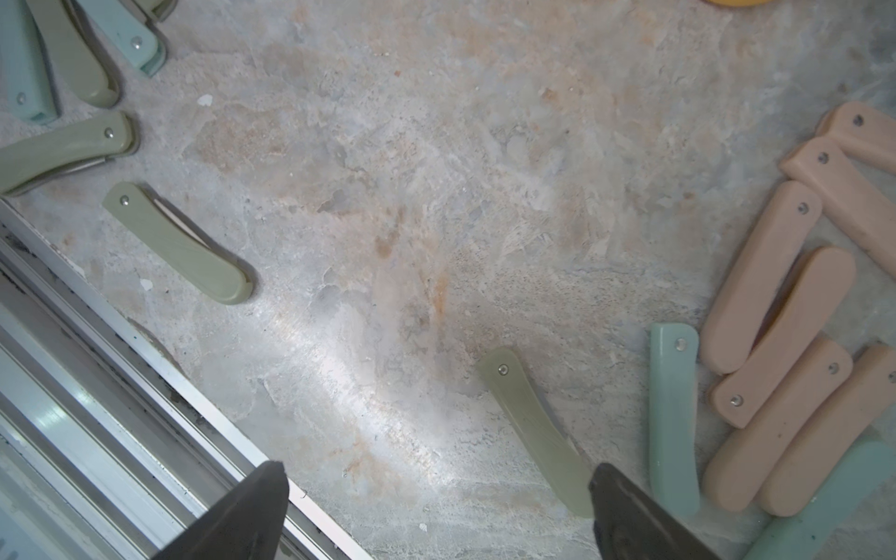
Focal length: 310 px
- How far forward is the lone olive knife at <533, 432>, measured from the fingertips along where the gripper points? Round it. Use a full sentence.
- Ignoring sideways offset, the lone olive knife at <533, 432> is ahead of the fingertips along the approach axis by 6 centimetres.
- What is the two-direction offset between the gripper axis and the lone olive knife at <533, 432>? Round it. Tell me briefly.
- Move 5 centimetres to the right and 5 centimetres down.
